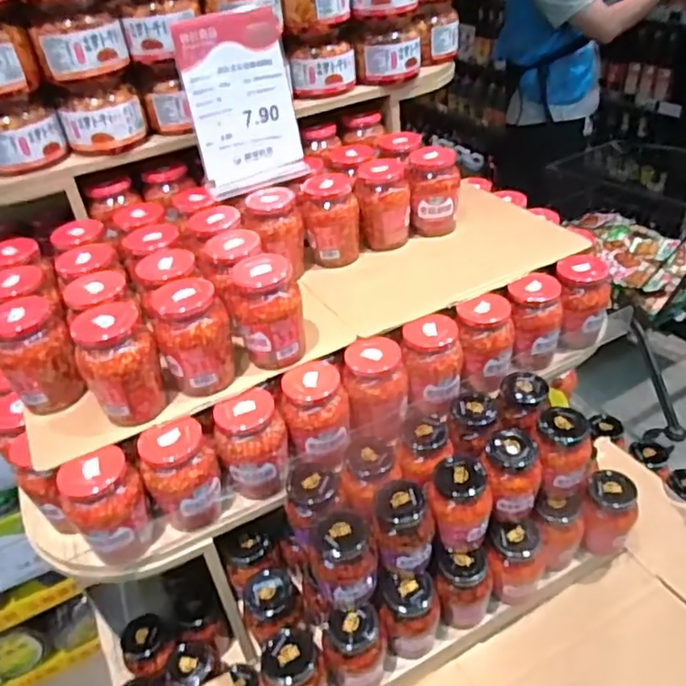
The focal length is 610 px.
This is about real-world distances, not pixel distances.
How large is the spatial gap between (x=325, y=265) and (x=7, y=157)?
439 millimetres

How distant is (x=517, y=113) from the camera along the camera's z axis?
2222 millimetres

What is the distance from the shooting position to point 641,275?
195.0cm

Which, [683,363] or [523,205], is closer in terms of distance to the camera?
[523,205]

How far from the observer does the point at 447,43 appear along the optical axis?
3.325 ft

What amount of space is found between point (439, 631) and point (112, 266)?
60.0 centimetres

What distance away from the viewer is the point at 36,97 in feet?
2.544

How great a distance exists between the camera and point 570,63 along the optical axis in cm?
209.2

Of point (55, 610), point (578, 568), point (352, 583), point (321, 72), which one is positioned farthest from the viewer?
point (55, 610)

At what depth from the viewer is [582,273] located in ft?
2.805

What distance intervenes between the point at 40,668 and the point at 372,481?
143.6 centimetres

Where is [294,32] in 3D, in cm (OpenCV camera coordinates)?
(-7.0, -45.0, 88.5)

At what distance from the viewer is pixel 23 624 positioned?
1.580 m

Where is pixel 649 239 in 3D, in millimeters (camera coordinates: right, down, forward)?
(1016, -343, 2038)

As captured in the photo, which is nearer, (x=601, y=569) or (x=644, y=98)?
(x=601, y=569)

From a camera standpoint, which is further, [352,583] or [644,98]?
[644,98]

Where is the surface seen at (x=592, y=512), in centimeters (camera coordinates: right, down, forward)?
(31.4, 21.3, 77.3)

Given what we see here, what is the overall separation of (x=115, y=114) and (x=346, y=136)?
14.80 inches

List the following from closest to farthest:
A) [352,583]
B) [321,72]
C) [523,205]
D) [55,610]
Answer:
[352,583] < [321,72] < [523,205] < [55,610]

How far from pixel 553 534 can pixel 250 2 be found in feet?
2.607

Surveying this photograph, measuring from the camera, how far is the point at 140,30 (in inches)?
30.76

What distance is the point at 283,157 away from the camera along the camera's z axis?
0.895 m

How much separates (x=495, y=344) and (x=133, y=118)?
1.859 feet
